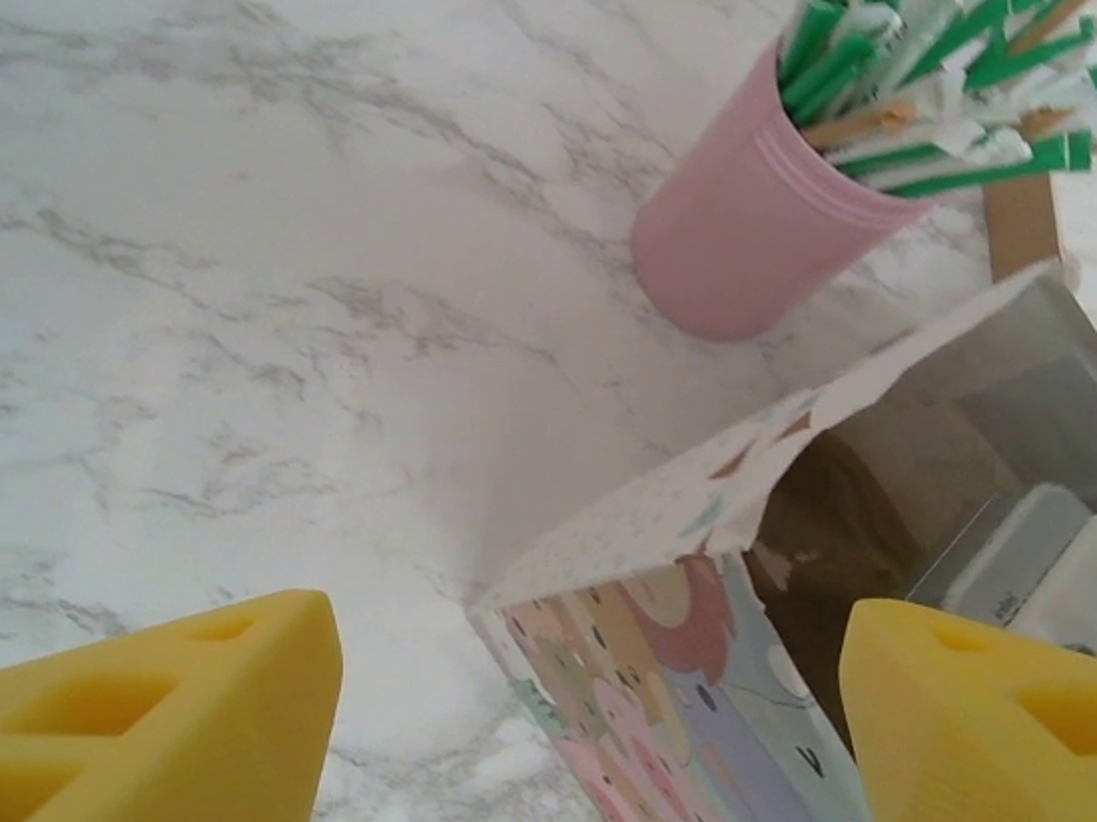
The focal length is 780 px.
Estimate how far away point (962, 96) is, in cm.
27.6
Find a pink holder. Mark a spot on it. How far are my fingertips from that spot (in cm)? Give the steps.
Where the fingertips would meet: pixel (593, 638), depth: about 9.5 cm
Pink holder: pixel (754, 222), depth: about 36.2 cm
Forward = object depth - fingertip depth = 36.2 - 9.5 = 26.7 cm
Right of the fingertips: about 7.8 cm
Down from the fingertips: about -11.0 cm
Distance = sqrt(forward^2 + right^2 + down^2) = sqrt(26.7^2 + 7.8^2 + (-11.0)^2) = 29.9 cm
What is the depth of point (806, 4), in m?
0.276
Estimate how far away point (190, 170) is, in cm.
38.8
